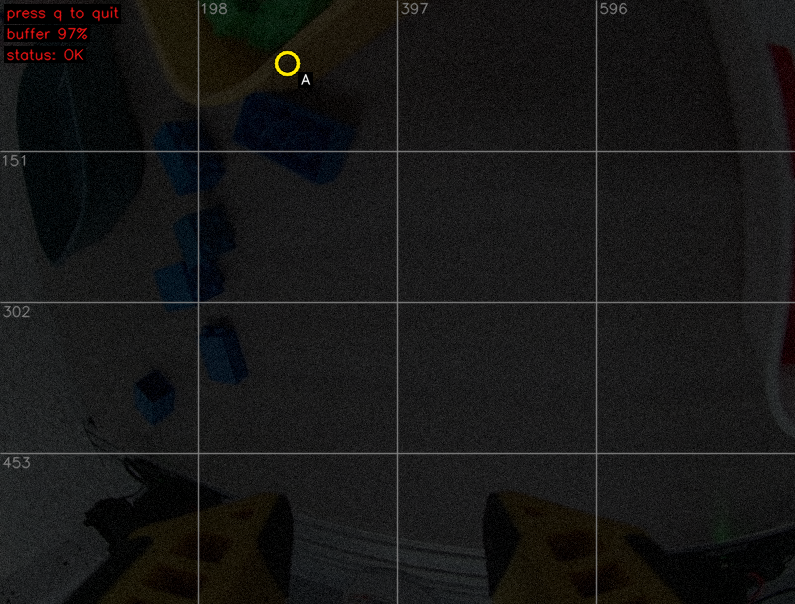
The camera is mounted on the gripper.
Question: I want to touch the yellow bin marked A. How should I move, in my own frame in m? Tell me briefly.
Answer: 0.044 metres left, 0.106 metres up and 0.111 metres forward in the gripper frame.

